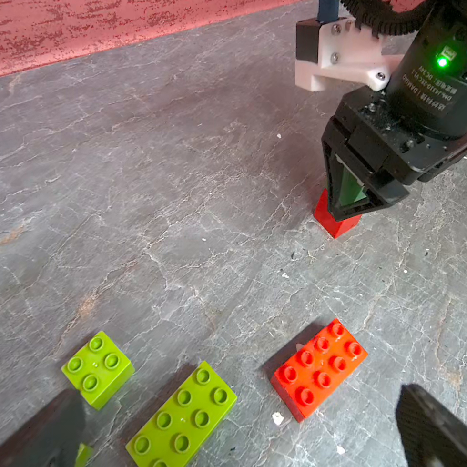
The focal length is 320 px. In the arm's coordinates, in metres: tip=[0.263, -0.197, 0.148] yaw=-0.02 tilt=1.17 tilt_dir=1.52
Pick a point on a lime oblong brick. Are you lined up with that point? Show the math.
Lime oblong brick: pixel (169, 440)
Spot straight below the gripper: (223, 458)
Offset right in the image ≈ -0.033 m
Offset up in the image ≈ 0.005 m
Image right, in the arm's axes = (cos(yaw), sin(yaw)) = (cos(-0.02), sin(-0.02)) = (1.000, -0.020)
Image up, in the arm's axes = (-sin(yaw), cos(yaw)) = (0.020, 1.000)
Move = offset right * image right + offset up * image up = -0.033 * (1.000, -0.020) + 0.005 * (0.020, 1.000) = (-0.033, 0.006) m
New position = tip + move = (0.263, -0.197) + (-0.033, 0.006) = (0.230, -0.191) m
Length of the move = sqrt((-0.033)^2 + 0.006^2) = 0.034 m
Lined up (within 0.02 m)? 0.034 >= 0.02, so no
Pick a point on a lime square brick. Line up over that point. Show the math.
Lime square brick: pixel (99, 369)
Spot straight below the gripper: (223, 458)
Offset right in the image ≈ -0.083 m
Offset up in the image ≈ 0.041 m
Image right, in the arm's axes = (cos(yaw), sin(yaw)) = (cos(-0.02), sin(-0.02)) = (1.000, -0.020)
Image up, in the arm's axes = (-sin(yaw), cos(yaw)) = (0.020, 1.000)
Move = offset right * image right + offset up * image up = -0.083 * (1.000, -0.020) + 0.041 * (0.020, 1.000) = (-0.082, 0.043) m
New position = tip + move = (0.263, -0.197) + (-0.082, 0.043) = (0.181, -0.154) m
Length of the move = sqrt((-0.082)^2 + 0.043^2) = 0.093 m
Lined up before the move (within 0.02 m)? 0.093 >= 0.02, so no
